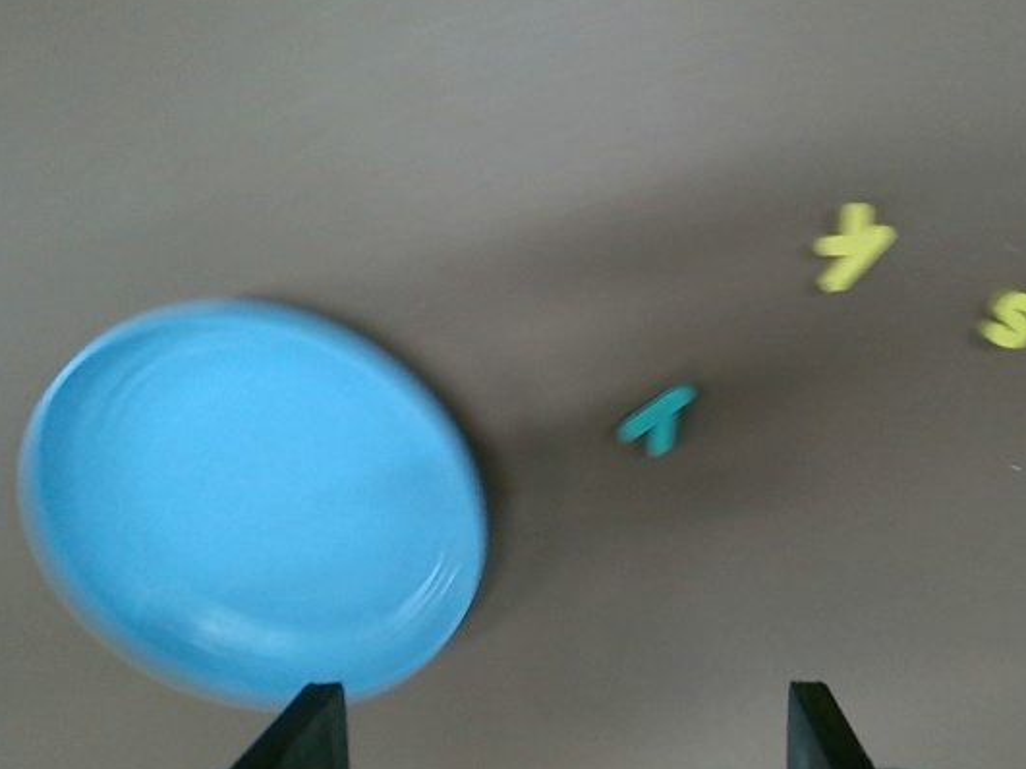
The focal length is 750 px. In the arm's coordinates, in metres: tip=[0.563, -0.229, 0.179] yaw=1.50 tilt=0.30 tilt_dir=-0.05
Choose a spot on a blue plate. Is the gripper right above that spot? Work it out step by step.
Blue plate: pixel (246, 493)
Spot straight below the gripper: (589, 394)
Error right in the image ≈ -0.159 m
Error up in the image ≈ -0.042 m
Image right, in the arm's axes = (cos(yaw), sin(yaw)) = (cos(1.50), sin(1.50)) = (0.071, 0.997)
Image up, in the arm's axes = (-sin(yaw), cos(yaw)) = (-0.997, 0.071)
Move = error right * image right + error up * image up = -0.159 * (0.071, 0.997) + (-0.042) * (-0.997, 0.071) = (0.031, -0.162) m
New position = tip + move = (0.563, -0.229) + (0.031, -0.162) = (0.594, -0.391) m
Distance to move = sqrt(0.031^2 + (-0.162)^2) = 0.165 m
Lined up (within 0.02 m)? 0.165 >= 0.02, so no
